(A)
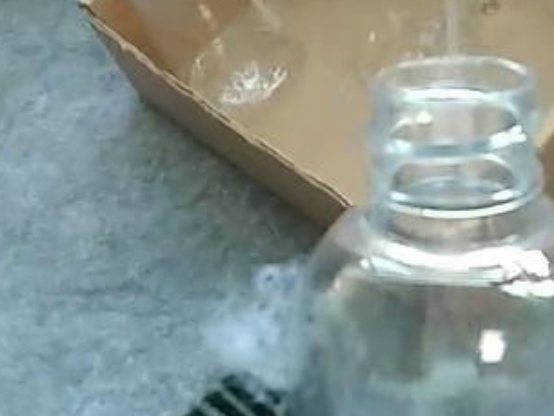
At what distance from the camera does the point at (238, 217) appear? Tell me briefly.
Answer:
The depth is 24.5 cm.
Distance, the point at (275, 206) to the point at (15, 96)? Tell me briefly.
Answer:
I get 12.4 cm.
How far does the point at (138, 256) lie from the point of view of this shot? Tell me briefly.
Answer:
Roughly 24.8 cm.
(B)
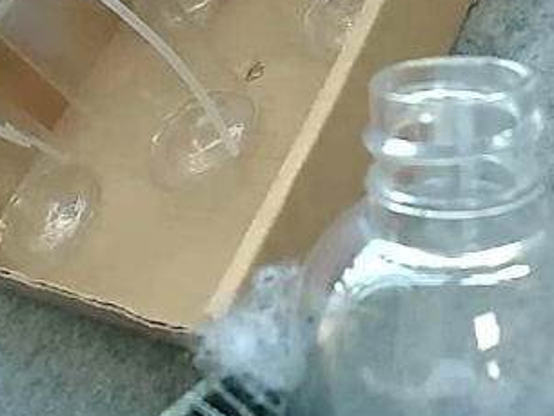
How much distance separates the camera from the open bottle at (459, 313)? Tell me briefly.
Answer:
Approximately 10.3 cm.
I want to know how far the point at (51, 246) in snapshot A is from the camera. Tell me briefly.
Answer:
Maybe 26.3 cm.
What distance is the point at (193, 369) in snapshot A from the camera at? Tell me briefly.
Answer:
Looks like 21.8 cm.
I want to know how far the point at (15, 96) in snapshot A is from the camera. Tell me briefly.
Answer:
About 31.3 cm.
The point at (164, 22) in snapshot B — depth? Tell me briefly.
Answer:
Looks like 23.2 cm.
